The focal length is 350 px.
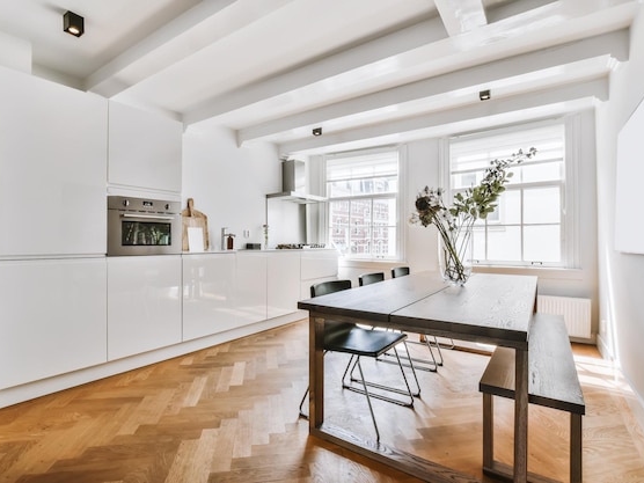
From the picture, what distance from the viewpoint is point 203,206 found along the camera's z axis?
449 centimetres

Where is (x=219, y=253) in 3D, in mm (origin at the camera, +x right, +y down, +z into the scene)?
(-1152, 130, 3897)

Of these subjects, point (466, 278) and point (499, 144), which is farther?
point (499, 144)

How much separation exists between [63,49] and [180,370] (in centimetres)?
298

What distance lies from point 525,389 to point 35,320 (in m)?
3.10

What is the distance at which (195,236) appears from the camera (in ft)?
13.7

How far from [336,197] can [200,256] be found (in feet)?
9.62

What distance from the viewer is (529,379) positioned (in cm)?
163

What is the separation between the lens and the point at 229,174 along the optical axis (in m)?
4.89

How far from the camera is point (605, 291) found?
141 inches

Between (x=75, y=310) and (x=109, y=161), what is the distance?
4.17 feet

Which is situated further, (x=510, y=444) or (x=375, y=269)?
(x=375, y=269)

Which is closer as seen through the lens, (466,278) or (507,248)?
(466,278)

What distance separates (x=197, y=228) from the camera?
13.9ft

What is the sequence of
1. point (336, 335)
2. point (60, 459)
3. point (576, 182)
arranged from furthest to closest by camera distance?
point (576, 182) > point (336, 335) > point (60, 459)

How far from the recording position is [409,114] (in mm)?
4438

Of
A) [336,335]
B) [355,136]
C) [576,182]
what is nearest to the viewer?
[336,335]

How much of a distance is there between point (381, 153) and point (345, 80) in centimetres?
245

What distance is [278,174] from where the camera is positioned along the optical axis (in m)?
5.76

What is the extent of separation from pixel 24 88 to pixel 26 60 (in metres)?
0.56

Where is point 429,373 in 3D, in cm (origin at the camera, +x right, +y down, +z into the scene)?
(94, 116, 308)

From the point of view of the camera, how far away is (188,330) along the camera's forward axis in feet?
11.7

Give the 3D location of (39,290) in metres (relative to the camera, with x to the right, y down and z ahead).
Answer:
(-2.07, 0.36, 2.52)
